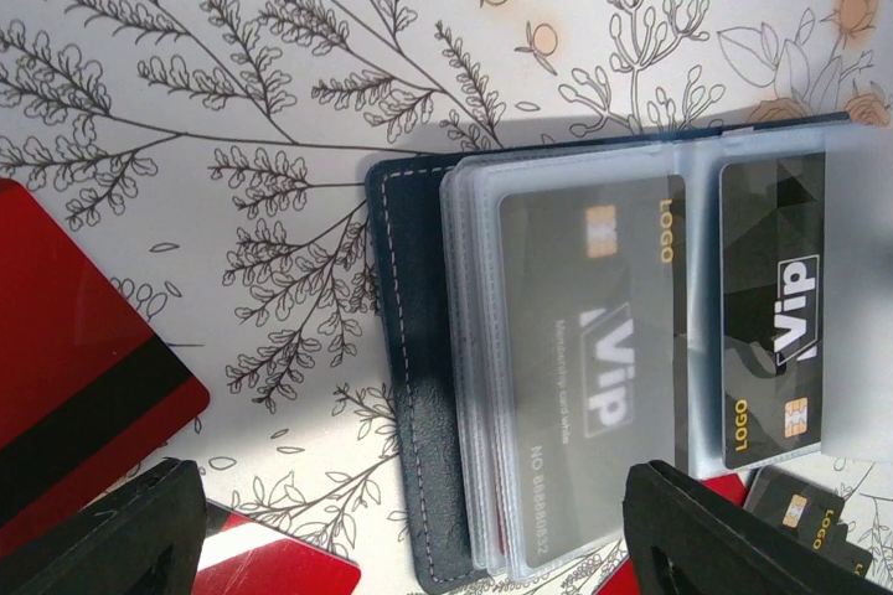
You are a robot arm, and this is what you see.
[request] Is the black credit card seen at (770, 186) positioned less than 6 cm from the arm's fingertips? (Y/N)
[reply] N
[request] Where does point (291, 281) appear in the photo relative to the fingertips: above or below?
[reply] above
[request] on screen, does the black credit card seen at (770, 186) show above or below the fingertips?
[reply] above
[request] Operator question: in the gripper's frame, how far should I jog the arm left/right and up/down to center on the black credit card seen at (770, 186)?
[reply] right 9.3 cm and up 3.8 cm
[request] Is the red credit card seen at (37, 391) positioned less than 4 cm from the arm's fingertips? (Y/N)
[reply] N
